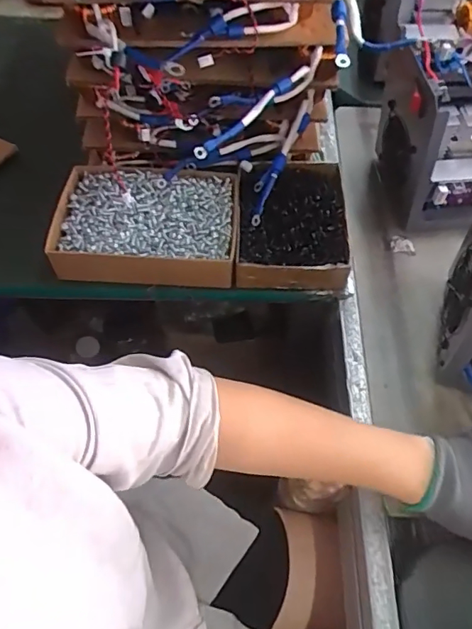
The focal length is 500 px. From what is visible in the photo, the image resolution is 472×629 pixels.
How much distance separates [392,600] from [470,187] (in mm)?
465

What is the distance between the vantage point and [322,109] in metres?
0.608

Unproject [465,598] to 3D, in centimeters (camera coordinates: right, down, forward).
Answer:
(19.6, 24.2, 42.3)

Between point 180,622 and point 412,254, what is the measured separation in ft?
1.538

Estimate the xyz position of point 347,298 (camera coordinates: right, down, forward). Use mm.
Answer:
(130, -19, 577)

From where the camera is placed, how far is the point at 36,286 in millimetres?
585

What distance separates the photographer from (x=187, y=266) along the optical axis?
0.557m

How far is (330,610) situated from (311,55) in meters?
0.644

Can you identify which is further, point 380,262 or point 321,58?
point 380,262

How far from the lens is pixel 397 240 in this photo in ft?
2.041

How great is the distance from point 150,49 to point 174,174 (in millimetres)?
137

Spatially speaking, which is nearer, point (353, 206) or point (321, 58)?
point (321, 58)

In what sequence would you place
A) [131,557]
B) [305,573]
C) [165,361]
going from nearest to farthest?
[131,557], [165,361], [305,573]

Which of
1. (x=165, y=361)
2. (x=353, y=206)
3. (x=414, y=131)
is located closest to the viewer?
(x=165, y=361)

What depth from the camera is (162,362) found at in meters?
0.405

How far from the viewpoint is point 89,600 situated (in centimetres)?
31.2

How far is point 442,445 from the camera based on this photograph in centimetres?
42.9

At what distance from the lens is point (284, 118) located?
602 mm

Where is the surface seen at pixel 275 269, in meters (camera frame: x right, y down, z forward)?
(0.044, -0.051, 0.555)

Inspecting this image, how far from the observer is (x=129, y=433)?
35.4 cm

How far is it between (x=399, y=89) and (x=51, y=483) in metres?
0.704

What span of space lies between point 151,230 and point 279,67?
235 millimetres

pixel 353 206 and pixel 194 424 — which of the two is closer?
pixel 194 424
